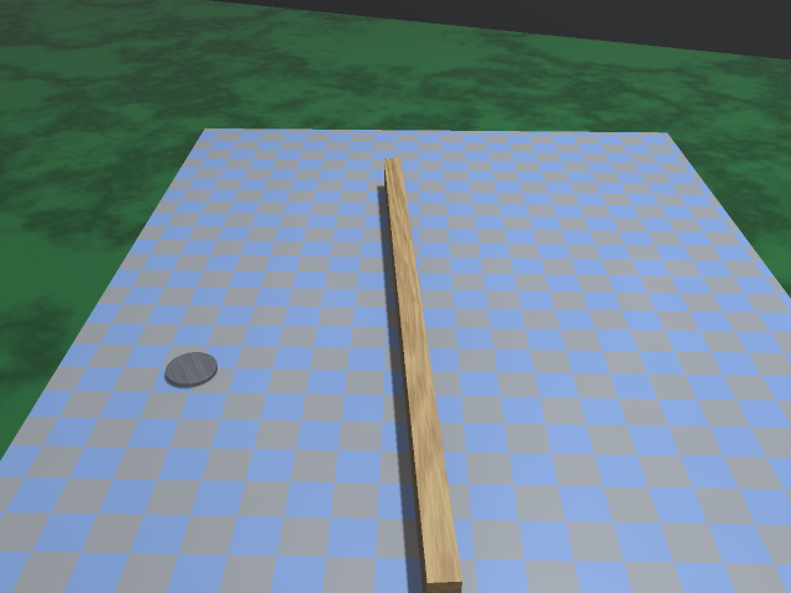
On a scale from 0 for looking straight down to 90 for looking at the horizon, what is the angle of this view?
Approximately 57 degrees.
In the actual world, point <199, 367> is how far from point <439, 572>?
Approximately 13 centimeters.
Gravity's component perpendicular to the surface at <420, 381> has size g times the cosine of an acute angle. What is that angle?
Approximately 0 degrees.
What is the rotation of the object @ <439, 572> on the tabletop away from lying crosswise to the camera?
Approximately 87 degrees.
